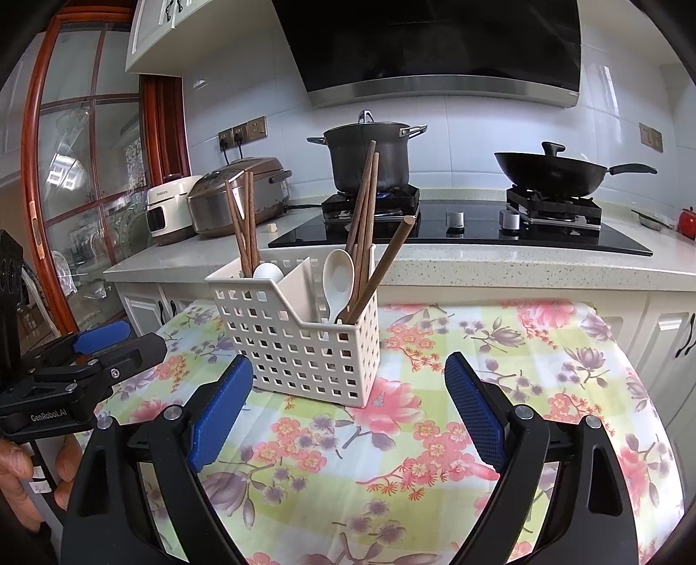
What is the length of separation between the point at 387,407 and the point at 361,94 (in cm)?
85.6

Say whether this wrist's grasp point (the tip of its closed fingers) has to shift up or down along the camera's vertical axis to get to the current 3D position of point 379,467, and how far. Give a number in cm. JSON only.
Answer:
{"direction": "down", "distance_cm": 11.8}

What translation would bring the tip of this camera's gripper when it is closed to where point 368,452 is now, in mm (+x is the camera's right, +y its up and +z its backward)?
(15, -112, -79)

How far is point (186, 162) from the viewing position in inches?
41.04

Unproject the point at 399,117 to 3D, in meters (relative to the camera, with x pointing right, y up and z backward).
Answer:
(0.168, 0.576, -0.767)

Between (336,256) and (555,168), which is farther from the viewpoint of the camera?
(555,168)

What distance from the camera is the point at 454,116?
0.71m

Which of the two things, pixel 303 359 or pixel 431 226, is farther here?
pixel 431 226

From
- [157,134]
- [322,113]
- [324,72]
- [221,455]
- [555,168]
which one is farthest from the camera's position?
[157,134]

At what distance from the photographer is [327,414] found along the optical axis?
0.25 metres

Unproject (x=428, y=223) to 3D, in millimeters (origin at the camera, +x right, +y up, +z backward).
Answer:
(157, 128, -514)

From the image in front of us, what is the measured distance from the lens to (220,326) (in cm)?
44.0

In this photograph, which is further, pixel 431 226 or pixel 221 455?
pixel 431 226

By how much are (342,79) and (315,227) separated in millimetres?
524

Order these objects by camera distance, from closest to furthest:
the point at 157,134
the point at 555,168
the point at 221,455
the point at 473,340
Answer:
1. the point at 221,455
2. the point at 473,340
3. the point at 555,168
4. the point at 157,134

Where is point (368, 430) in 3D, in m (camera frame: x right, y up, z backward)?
(0.018, -0.137, -0.230)

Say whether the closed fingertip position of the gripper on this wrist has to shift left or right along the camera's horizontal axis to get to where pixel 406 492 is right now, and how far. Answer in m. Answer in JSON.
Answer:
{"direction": "right", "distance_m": 0.044}

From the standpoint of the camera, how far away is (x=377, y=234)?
47.8 centimetres

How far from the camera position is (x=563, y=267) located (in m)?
0.29

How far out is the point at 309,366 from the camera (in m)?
0.24

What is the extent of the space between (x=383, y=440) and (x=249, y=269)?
22.3cm

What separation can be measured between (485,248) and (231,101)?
1.15 metres

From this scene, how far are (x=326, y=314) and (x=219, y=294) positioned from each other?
120mm

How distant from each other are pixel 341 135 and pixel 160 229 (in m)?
0.71

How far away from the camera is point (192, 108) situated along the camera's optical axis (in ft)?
3.02

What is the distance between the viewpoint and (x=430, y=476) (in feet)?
0.57

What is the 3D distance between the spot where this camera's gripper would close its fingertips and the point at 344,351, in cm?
9.6
